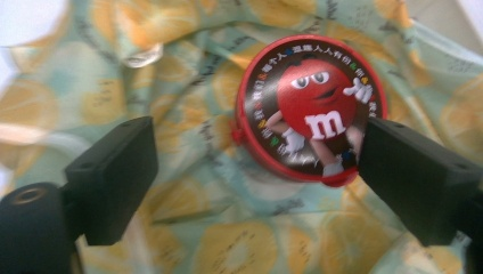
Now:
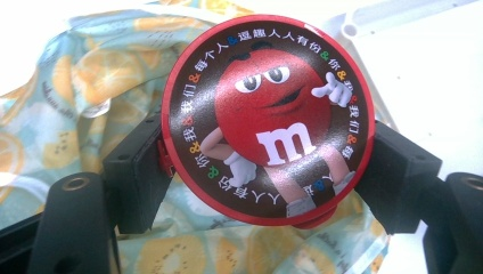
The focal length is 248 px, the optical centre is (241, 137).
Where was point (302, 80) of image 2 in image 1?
moved
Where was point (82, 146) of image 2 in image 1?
[128, 101]
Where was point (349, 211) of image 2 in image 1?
hidden
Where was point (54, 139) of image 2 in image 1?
[94, 88]
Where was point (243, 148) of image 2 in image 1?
moved
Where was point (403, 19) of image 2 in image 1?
out of view
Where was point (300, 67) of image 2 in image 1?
moved
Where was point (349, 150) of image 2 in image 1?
moved
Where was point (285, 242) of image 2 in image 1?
[369, 233]
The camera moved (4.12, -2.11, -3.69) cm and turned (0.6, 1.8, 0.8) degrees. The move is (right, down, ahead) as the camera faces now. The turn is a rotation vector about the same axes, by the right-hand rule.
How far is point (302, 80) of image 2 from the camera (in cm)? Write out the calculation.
In image 1: it moved, so can't triangulate
Depth ≈ 7.1 cm
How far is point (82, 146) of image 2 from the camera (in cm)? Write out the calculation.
In image 1: (128, 101)
Lens distortion: small
With the camera's turn undone = (128, 101) rotated by (-0.6, -1.8, -0.8) degrees = (118, 105)
Disparity in y = 105 - 146 = -41 px
Pixels from centre = 105 - 137 = -32 px
Depth = (focal length × move down - pixels from centre × move ahead) / disparity = (248 × (-2.11) - (-32) × (-3.69)) / (-41) = (-523.28 - 118.08) / (-41) = -641.36 / (-41) = 15.6 cm
